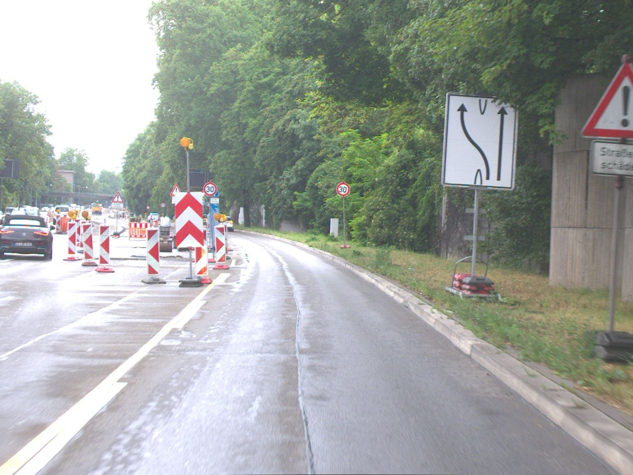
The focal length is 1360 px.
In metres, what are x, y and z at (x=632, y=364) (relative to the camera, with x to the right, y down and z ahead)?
(2.87, 1.14, 12.28)

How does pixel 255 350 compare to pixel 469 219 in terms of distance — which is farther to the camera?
pixel 469 219

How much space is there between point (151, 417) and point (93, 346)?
17.8 feet

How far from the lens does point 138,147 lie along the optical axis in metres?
29.0

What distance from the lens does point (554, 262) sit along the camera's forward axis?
107 ft

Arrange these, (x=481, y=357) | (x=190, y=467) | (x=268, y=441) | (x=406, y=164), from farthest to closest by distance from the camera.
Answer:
(x=406, y=164) > (x=481, y=357) > (x=268, y=441) > (x=190, y=467)

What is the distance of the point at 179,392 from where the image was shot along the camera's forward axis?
11708 millimetres

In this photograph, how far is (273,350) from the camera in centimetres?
1529

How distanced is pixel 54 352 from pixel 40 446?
6043mm

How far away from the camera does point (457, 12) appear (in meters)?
25.4

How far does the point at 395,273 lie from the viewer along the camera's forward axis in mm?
33112

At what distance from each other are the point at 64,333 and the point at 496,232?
2116 centimetres

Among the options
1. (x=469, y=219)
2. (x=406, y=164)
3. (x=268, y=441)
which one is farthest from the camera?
(x=406, y=164)

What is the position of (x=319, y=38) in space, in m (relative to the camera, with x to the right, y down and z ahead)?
(0.12, -6.55, 44.97)

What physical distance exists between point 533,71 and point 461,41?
142cm

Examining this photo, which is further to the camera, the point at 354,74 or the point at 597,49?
the point at 354,74

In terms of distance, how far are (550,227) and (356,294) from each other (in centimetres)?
789

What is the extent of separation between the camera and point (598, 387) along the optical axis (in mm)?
10921

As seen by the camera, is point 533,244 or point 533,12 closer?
point 533,12

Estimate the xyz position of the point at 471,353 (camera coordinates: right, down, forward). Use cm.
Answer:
(175, 130, 1529)

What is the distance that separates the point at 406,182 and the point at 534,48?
40.6m

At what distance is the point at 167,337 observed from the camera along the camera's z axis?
54.9 feet

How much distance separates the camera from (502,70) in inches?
838
